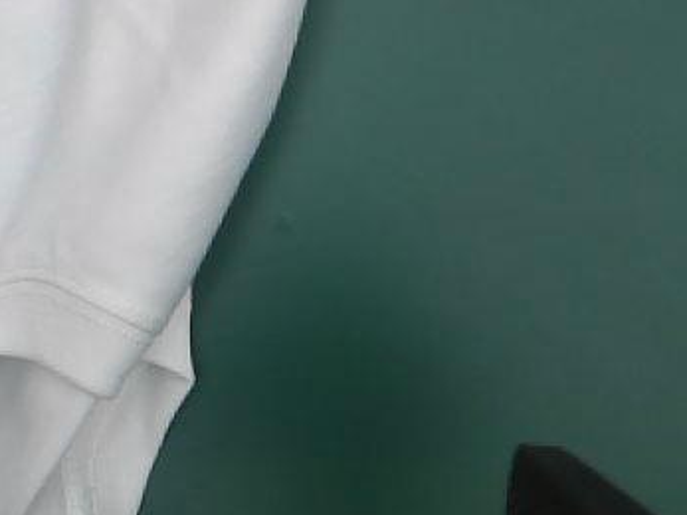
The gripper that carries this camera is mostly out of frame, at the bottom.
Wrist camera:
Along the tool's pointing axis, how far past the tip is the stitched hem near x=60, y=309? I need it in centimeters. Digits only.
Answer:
13.8
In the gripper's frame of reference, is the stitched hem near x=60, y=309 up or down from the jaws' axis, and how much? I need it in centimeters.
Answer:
down by 3.4
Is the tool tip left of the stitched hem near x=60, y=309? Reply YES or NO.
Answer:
NO
